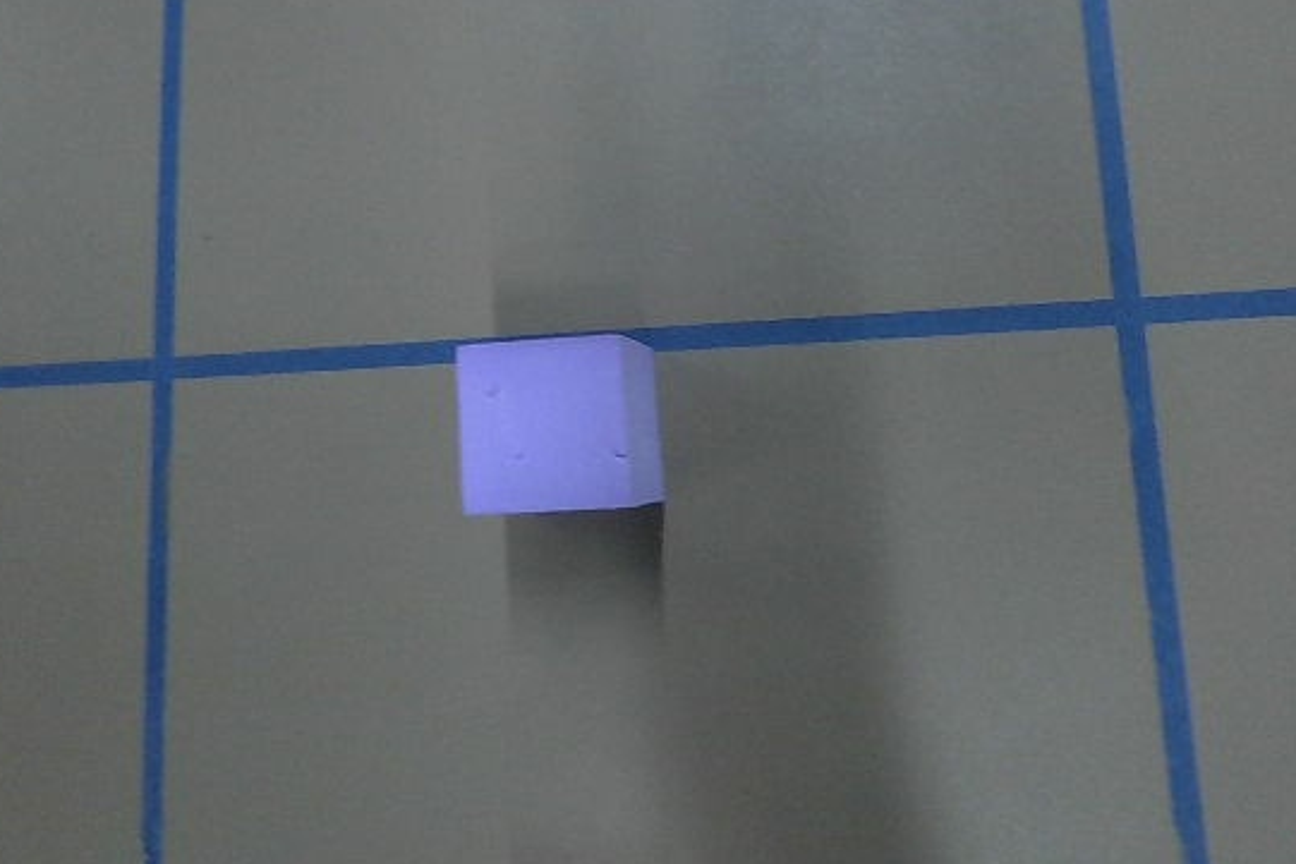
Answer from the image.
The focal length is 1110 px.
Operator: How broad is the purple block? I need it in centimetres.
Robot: The purple block is approximately 7.5 cm in width.
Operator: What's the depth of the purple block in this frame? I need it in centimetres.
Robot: From where the picture was taken, the purple block is about 39.0 cm away.
